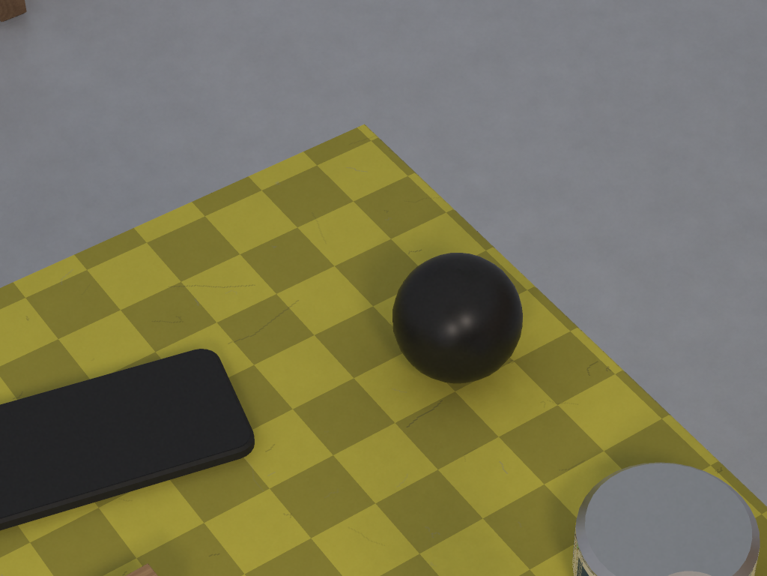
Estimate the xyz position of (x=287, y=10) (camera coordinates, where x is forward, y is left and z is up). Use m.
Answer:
(2.556, 0.120, 0.348)

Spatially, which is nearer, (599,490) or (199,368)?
(599,490)

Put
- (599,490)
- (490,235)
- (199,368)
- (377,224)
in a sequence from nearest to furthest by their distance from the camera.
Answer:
(599,490)
(199,368)
(377,224)
(490,235)

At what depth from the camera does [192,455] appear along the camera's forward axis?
3.321 ft

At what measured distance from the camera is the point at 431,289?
1016mm

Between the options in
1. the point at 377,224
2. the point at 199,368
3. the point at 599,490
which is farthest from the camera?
the point at 377,224

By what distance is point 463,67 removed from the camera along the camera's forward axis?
8.112 ft

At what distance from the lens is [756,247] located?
2.24 metres

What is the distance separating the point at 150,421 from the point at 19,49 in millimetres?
1556

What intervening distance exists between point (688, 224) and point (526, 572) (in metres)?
1.35

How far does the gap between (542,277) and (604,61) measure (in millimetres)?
384

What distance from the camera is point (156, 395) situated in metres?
1.04

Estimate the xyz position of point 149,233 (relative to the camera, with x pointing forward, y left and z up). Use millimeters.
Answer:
(1138, 131, 30)

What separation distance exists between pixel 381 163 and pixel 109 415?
0.24 m

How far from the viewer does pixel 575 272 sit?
2.22 metres

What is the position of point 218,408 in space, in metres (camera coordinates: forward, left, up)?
(1.034, 0.084, -0.061)

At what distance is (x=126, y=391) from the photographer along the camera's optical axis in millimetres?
1043

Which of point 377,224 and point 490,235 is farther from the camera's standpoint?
point 490,235

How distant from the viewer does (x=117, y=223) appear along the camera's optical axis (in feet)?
7.49

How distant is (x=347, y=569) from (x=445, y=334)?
0.13m

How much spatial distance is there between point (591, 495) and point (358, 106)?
1.50m

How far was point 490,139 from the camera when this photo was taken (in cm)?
237.8
